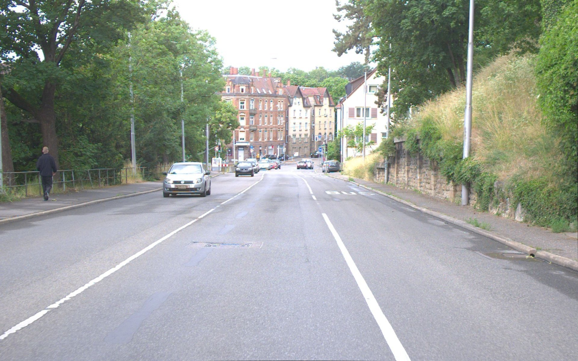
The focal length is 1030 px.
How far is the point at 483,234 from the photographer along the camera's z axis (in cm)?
2246

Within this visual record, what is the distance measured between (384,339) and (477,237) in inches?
508

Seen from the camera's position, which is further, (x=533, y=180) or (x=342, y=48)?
(x=342, y=48)

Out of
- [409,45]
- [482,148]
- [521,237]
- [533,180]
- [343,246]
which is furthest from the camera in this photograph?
[409,45]

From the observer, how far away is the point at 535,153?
88.7 feet

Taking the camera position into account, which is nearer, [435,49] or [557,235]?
[557,235]

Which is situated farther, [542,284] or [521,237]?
[521,237]

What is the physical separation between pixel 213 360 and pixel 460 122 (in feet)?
104

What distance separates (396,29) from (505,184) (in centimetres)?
2663

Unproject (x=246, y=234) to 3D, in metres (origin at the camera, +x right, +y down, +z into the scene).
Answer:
(-0.81, 1.15, 20.57)

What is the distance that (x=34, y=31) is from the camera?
41940 mm

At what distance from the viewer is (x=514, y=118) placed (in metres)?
36.8

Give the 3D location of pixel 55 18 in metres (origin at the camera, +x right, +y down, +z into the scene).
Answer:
(-9.56, -6.47, 42.51)

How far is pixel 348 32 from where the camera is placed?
7872cm

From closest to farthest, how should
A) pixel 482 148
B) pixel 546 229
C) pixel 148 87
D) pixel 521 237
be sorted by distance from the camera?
pixel 521 237
pixel 546 229
pixel 482 148
pixel 148 87

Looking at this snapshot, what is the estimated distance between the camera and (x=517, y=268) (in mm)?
15108

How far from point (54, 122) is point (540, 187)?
24841 millimetres

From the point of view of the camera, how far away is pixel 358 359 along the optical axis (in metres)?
7.90

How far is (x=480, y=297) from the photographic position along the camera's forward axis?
11.7 m

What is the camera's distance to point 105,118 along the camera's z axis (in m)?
50.3

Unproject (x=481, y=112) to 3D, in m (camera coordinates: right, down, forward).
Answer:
(6.96, -2.29, 36.96)

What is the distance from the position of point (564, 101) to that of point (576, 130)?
2.18 ft

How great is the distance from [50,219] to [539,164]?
12.6 metres
